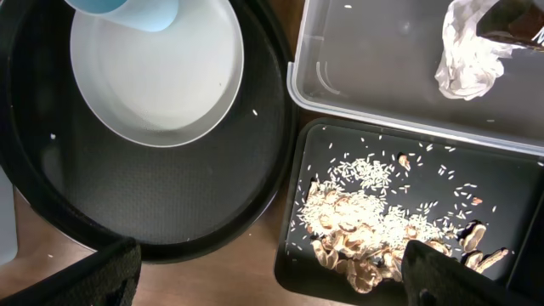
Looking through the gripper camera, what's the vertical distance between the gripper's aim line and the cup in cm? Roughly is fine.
up: 8 centimetres
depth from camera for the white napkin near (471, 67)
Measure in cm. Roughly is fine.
23 centimetres
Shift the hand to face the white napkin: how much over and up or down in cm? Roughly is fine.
right: 17 centimetres; up: 4 centimetres
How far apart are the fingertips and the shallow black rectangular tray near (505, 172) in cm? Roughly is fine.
31 centimetres
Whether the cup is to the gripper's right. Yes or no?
no
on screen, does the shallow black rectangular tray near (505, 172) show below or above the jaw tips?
above
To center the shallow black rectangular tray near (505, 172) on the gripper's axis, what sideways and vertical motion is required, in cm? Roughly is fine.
right: 24 centimetres; down: 7 centimetres
